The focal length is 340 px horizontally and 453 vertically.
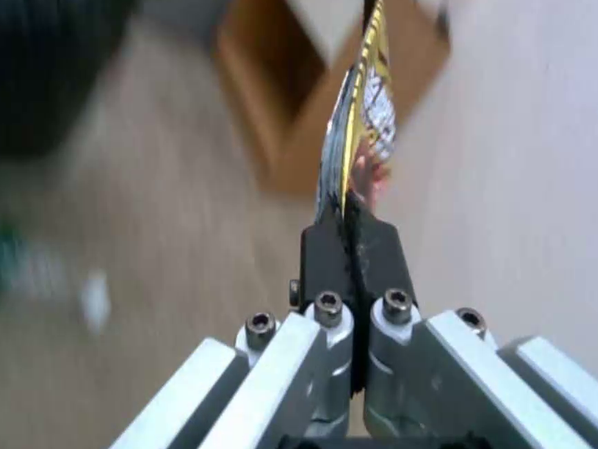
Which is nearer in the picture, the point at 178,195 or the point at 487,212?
the point at 178,195

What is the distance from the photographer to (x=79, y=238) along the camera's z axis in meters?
0.472

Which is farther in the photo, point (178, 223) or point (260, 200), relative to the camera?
point (260, 200)

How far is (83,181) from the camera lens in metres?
0.521

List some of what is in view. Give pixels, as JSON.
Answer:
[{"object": "brown-gold snack wrapper", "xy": [365, 117]}]

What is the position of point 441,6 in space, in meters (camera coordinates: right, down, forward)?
(0.364, -0.417, 0.835)

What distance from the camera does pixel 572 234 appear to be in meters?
0.646

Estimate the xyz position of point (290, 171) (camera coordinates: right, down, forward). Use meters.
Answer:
(-0.020, -0.092, 0.786)

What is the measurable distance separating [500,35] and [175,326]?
812 millimetres

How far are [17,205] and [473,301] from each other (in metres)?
0.850

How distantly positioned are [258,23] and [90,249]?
2.226 ft

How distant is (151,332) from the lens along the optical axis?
0.465m

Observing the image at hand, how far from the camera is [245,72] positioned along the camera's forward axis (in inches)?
36.58

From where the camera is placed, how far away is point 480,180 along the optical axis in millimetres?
762

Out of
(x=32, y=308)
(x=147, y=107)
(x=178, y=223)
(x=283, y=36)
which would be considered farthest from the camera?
(x=283, y=36)

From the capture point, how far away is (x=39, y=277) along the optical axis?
416mm

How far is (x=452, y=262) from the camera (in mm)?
799

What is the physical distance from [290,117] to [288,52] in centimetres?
20.4
